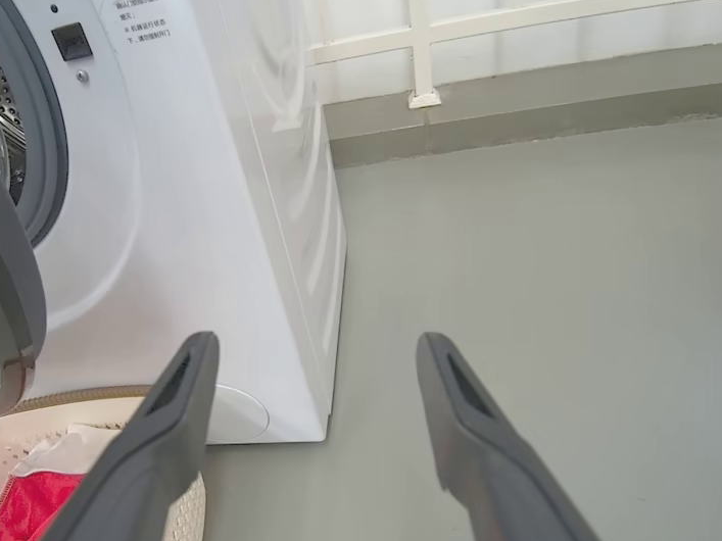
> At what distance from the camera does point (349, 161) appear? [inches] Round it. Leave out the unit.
50
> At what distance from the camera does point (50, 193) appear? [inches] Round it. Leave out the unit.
17
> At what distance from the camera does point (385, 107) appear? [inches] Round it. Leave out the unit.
54
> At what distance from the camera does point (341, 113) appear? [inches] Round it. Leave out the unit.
54
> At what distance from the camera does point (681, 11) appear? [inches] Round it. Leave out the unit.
53
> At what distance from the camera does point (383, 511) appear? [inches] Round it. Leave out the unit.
22
